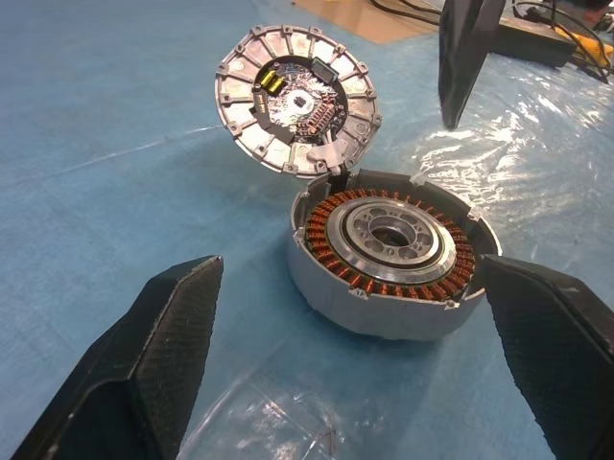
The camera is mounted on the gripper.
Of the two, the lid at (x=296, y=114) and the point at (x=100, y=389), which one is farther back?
the lid at (x=296, y=114)
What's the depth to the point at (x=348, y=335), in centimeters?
17.4cm
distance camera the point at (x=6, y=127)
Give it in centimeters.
22.1cm
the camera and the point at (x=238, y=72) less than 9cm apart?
no
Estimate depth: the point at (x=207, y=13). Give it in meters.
0.443m
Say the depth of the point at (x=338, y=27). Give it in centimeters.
53.5cm
